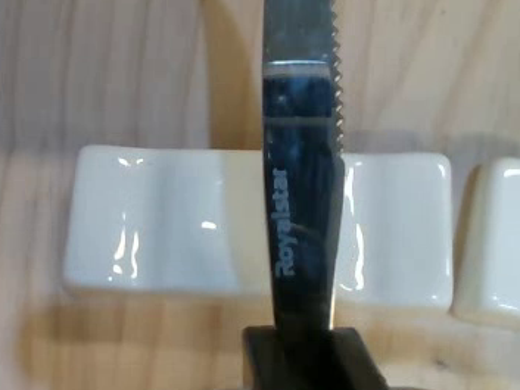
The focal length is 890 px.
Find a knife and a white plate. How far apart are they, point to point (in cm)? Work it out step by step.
Knife: pixel (301, 65), depth ≈ 16.8 cm
White plate: pixel (167, 222), depth ≈ 24.8 cm
Offset across the image ≈ 3.8 cm
Depth offset = 24.8 - 16.8 = 8.0 cm
Distance = sqrt(offset across the image^2 + depth offset^2) = sqrt(3.8^2 + 8.0^2) = 8.9 cm
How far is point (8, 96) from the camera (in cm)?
27.9
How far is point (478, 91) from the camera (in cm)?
26.1
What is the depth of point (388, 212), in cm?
24.2
